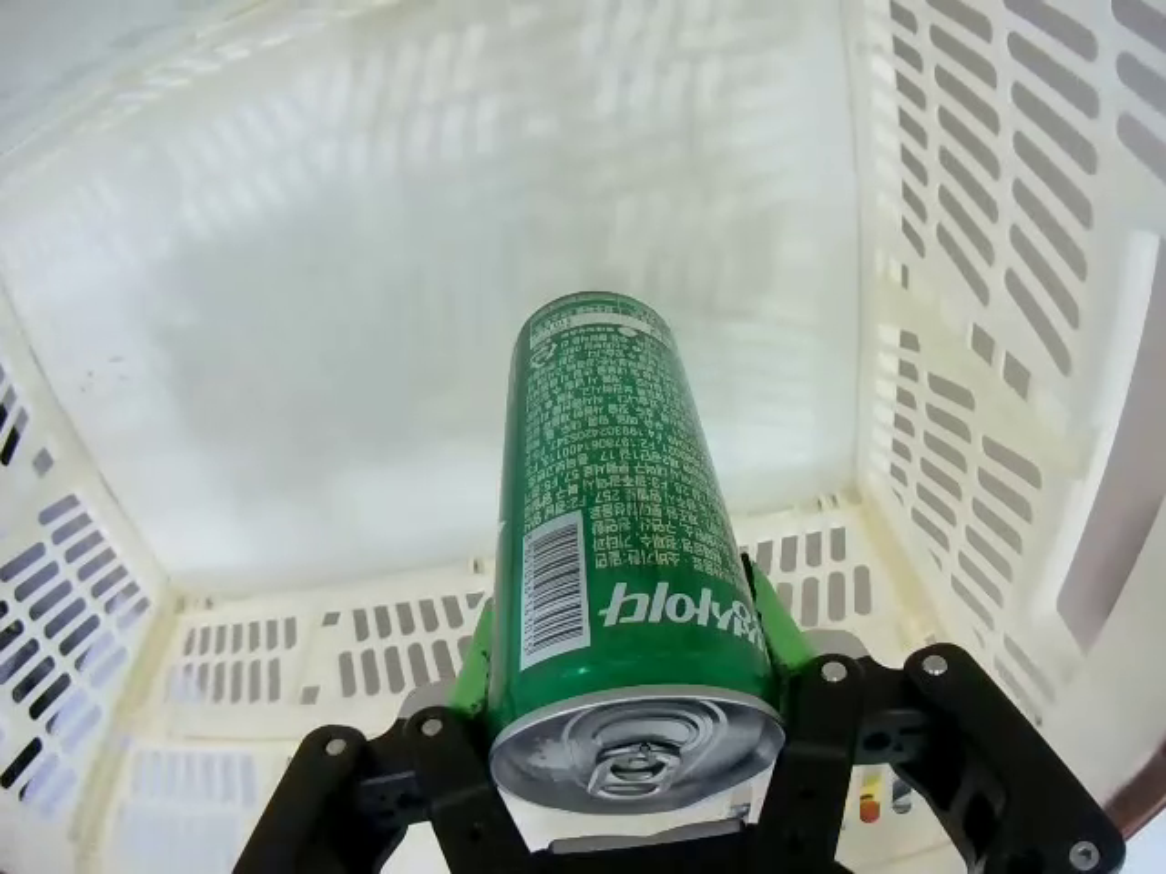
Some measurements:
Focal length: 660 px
breadth of the green drink can: 5 centimeters.
the green drink can z distance from camera: 12 centimeters.
